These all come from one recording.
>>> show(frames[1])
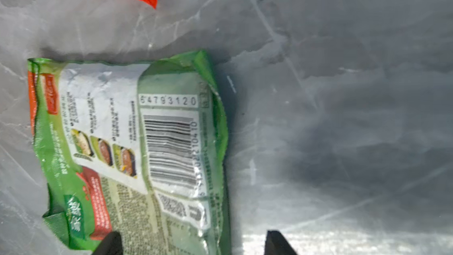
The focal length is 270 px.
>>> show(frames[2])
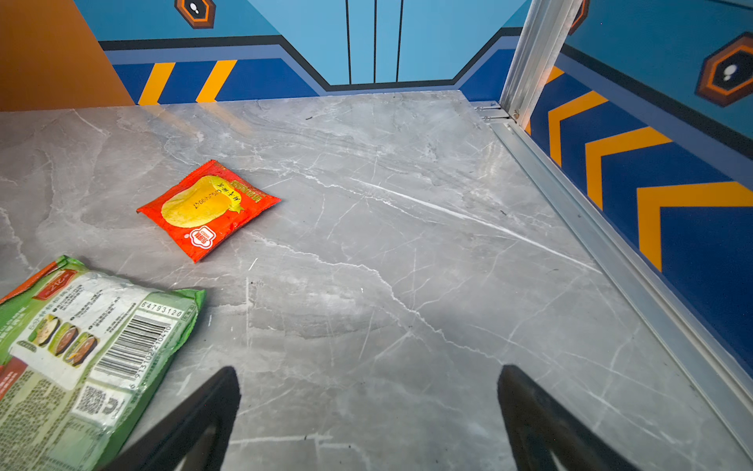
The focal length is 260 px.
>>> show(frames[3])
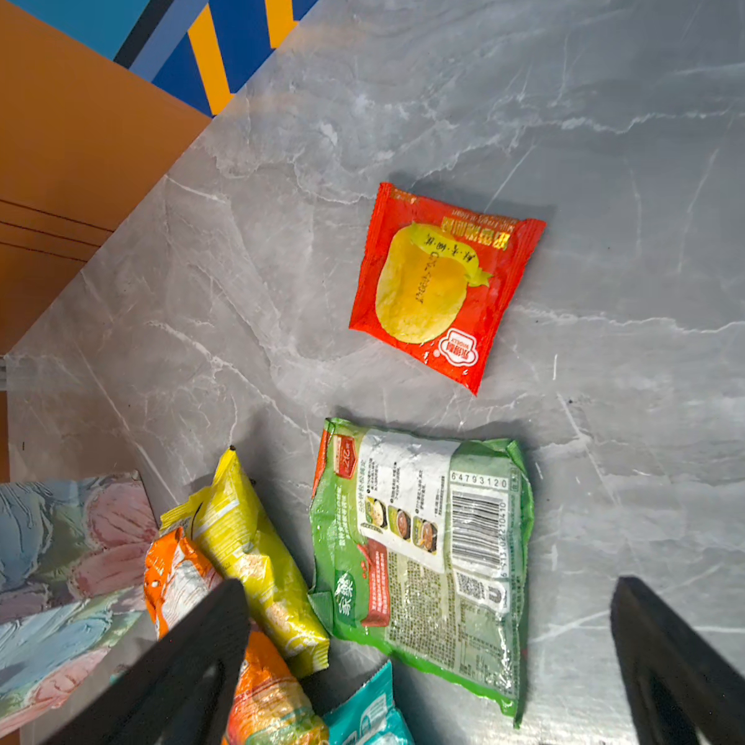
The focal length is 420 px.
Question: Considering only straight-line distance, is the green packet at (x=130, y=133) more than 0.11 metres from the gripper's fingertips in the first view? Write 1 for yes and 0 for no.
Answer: 0

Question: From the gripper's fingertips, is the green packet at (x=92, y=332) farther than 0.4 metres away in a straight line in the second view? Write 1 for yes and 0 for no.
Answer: 0

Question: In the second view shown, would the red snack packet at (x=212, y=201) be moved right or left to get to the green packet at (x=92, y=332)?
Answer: left

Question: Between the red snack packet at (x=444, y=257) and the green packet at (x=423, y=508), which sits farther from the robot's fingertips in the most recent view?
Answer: red snack packet

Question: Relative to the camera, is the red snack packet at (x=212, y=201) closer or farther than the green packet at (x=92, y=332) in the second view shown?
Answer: farther

